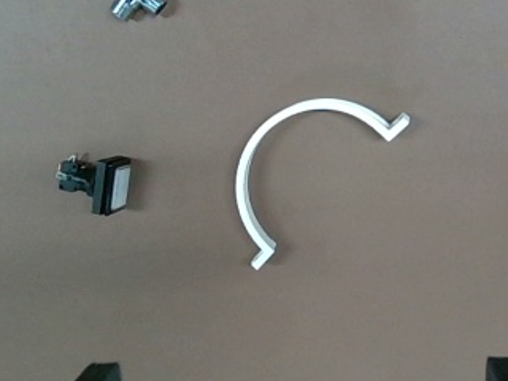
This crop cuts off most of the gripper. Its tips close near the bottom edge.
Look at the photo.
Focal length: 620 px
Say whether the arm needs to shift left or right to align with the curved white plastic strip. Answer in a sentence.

Aligning the TCP with the curved white plastic strip requires a shift to the right.

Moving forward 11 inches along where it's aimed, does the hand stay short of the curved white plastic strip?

Yes

